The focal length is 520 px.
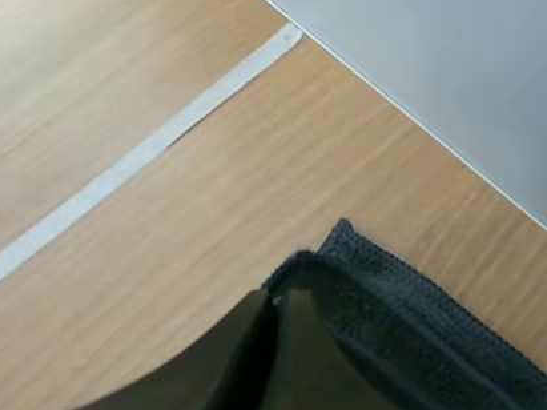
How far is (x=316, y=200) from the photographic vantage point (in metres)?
0.198

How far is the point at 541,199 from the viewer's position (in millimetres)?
156

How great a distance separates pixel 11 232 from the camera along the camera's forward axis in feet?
0.766

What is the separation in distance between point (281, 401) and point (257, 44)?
0.197 metres

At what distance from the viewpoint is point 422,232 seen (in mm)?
181

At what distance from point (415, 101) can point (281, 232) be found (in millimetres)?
70

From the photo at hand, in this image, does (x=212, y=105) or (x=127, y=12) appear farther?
(x=127, y=12)

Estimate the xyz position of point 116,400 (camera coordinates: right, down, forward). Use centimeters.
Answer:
(-1.9, 2.4, 6.8)

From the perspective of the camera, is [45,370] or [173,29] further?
[173,29]

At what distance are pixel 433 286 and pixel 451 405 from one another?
0.122 feet

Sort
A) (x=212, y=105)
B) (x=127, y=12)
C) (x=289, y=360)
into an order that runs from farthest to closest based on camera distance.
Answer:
1. (x=127, y=12)
2. (x=212, y=105)
3. (x=289, y=360)

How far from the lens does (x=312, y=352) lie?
8.5 centimetres

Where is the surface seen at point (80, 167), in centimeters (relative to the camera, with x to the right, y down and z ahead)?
(-8.4, -1.7, 23.8)

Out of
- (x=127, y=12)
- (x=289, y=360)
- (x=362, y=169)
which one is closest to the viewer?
(x=289, y=360)

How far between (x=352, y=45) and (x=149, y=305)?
4.94 inches

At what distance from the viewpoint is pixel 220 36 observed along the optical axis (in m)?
0.246

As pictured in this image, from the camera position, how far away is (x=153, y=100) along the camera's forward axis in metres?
0.242

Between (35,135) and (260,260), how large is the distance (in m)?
0.132

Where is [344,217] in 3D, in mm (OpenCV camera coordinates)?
(27, 5, 192)

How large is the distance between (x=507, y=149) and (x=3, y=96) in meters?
0.240

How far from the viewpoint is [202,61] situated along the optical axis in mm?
243

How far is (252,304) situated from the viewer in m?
0.107

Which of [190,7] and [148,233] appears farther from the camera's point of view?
[190,7]
